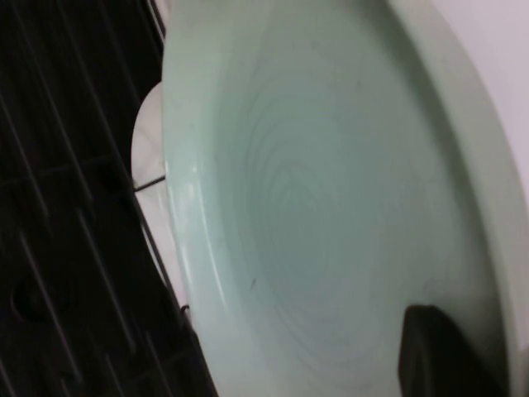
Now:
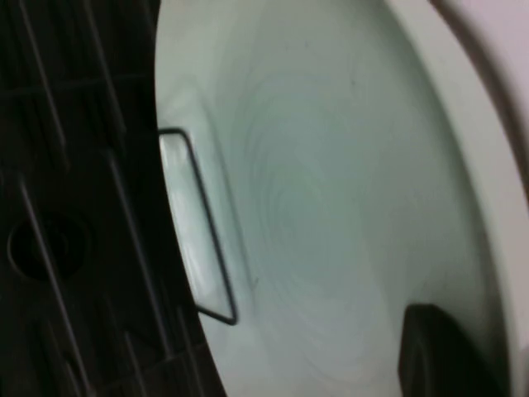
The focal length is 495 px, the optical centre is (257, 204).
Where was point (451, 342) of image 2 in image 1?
on the gripper
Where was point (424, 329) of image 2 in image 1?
on the gripper
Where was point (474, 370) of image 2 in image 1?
on the gripper
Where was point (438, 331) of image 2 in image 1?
on the gripper
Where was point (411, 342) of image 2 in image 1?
on the gripper
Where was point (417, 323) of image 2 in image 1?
on the gripper
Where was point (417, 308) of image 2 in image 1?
on the gripper
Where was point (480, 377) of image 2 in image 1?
on the gripper
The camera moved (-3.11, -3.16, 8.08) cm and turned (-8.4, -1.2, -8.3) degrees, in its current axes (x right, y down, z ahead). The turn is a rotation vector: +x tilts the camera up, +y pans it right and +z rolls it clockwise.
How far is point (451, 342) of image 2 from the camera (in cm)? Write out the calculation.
Same point in image 1: it moves with the camera, so can't triangulate
Depth by eye ≈ 9.4 cm
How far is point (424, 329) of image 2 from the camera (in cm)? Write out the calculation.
Same point in image 1: it moves with the camera, so can't triangulate
Depth by eye ≈ 10.0 cm
